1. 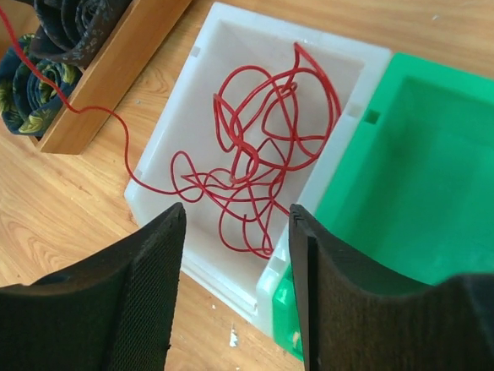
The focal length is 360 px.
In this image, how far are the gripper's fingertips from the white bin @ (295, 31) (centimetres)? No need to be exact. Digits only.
12
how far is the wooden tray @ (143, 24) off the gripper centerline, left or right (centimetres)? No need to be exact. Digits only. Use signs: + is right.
-9
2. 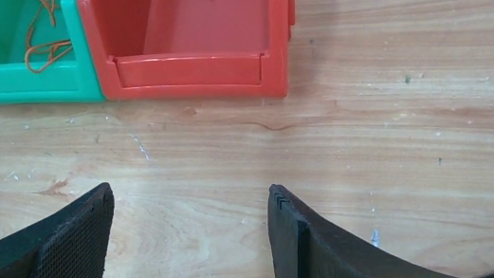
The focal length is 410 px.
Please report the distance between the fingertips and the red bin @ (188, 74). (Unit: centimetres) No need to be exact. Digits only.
12
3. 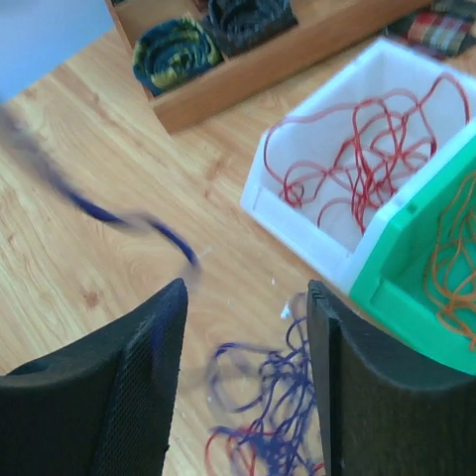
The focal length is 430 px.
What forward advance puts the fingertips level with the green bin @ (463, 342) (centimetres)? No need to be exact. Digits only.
3
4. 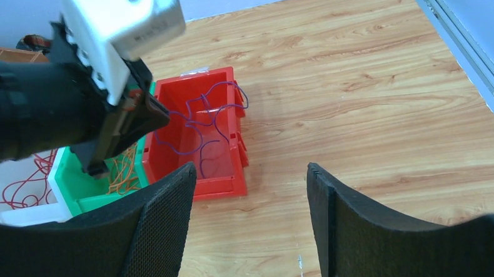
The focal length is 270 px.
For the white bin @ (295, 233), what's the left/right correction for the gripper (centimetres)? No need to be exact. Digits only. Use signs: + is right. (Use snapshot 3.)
3
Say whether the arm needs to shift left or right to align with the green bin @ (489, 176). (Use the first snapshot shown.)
right
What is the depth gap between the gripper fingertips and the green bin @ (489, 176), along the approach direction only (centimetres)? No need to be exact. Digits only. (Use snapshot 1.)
6
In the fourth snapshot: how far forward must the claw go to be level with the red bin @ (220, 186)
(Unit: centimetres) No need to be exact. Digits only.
9
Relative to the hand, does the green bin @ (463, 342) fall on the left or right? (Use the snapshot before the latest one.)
right
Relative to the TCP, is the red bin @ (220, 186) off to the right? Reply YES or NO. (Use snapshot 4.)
NO
